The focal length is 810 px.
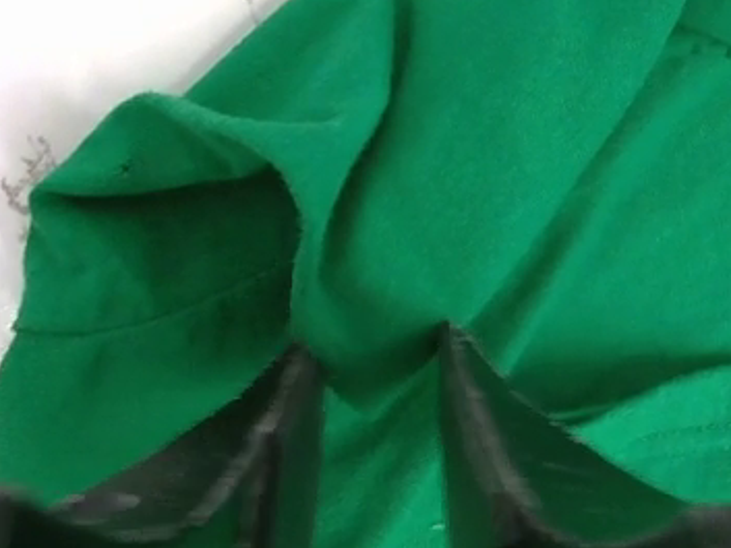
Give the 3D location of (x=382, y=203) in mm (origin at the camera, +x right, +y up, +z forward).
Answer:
(3, 12, 135)

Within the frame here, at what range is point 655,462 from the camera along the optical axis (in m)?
0.184

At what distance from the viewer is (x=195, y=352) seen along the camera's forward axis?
145 mm

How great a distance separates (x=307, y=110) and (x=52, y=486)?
8.1 centimetres

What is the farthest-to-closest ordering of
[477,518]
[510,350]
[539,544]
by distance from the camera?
[510,350]
[477,518]
[539,544]

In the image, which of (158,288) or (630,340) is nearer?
(158,288)

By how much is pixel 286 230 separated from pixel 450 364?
0.039m

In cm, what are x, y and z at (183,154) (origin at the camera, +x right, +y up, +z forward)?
(-3.0, 2.0, 13.4)

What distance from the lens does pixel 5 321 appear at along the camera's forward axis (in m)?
0.150

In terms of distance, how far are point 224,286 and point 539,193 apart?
57mm

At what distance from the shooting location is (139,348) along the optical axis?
0.470 ft

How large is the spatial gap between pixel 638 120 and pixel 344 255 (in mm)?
74

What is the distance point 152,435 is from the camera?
14.7 centimetres

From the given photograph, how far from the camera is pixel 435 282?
139 mm

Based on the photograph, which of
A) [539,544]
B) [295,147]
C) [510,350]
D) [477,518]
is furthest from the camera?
[510,350]

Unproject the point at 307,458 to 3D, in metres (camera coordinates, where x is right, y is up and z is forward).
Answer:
(-0.008, -0.026, 0.114)

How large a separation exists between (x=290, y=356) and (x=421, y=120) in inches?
1.74

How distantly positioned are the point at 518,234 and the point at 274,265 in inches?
1.70

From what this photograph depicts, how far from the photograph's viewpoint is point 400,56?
0.459 ft

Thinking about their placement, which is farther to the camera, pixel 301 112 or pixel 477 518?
pixel 301 112

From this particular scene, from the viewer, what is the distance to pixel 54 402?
0.472 feet

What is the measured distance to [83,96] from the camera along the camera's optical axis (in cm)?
14.6
